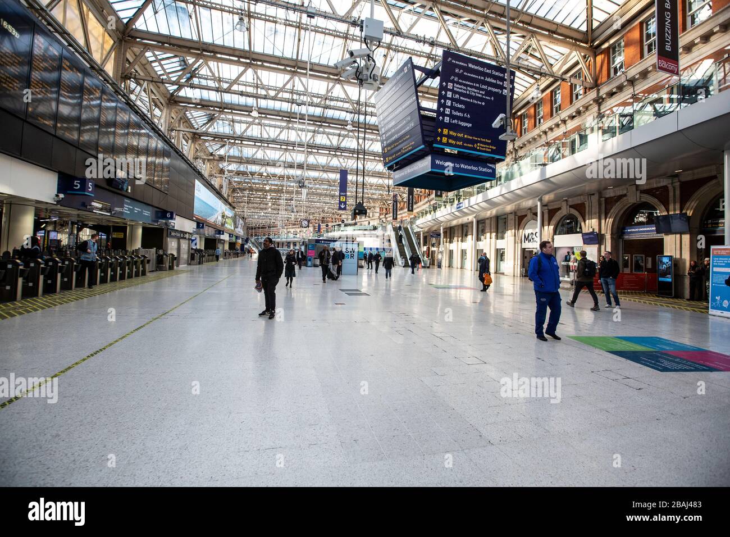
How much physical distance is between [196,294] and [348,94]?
63.5 ft

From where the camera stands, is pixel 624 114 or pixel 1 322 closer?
pixel 1 322

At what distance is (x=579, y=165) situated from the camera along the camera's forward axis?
1417 cm

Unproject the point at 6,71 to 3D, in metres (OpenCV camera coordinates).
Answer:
(-8.29, -4.56, 7.93)

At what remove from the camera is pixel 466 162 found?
1084cm

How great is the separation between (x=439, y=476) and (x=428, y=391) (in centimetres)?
139

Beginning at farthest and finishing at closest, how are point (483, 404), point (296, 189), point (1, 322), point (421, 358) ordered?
1. point (296, 189)
2. point (1, 322)
3. point (421, 358)
4. point (483, 404)

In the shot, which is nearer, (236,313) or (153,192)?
(236,313)

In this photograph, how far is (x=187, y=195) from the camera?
24.6m

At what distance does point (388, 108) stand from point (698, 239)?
1298 centimetres

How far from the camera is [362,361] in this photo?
14.4 feet

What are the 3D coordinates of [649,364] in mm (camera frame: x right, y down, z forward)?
(3722, 1258, 4484)

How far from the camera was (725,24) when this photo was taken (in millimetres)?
12438

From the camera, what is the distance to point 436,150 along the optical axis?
1048cm

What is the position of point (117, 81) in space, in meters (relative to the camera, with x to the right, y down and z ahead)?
(-11.62, -8.78, 16.09)

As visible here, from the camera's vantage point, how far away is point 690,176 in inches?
525

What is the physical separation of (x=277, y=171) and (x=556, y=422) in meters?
45.4

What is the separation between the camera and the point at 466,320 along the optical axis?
24.7 feet

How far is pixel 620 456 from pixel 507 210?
25.6m

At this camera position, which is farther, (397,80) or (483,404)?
(397,80)

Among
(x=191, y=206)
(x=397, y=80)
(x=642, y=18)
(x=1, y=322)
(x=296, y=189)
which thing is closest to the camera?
(x=1, y=322)

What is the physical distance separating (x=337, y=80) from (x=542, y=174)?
12725 mm
